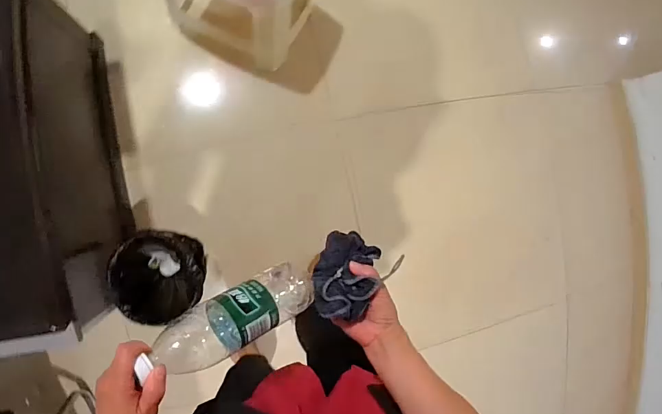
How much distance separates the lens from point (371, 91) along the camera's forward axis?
4.255 ft

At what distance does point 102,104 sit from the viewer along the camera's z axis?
110.8 cm

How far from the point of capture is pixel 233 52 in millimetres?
1194

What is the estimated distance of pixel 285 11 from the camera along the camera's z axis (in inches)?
36.58

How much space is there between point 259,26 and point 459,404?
94.7 cm

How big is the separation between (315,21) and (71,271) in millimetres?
998

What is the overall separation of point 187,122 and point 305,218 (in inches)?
18.55

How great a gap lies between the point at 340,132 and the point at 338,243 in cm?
86.0

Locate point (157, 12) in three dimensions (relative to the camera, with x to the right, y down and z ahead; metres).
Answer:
(-0.522, -0.615, 1.139)

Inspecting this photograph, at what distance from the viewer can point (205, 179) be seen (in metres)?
1.269

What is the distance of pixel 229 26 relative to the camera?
3.761 feet

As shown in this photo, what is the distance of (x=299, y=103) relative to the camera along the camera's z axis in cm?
127.3

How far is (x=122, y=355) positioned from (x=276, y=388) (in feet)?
0.907

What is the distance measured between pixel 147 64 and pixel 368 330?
1.087 meters

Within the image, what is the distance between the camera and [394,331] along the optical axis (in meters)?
0.493

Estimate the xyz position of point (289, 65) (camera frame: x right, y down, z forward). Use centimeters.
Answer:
(-12.0, -43.3, 124.2)

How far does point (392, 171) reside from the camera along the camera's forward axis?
1334 mm

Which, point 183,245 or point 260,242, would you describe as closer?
point 183,245

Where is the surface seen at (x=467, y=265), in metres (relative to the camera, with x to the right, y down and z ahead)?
(0.456, 0.189, 1.347)
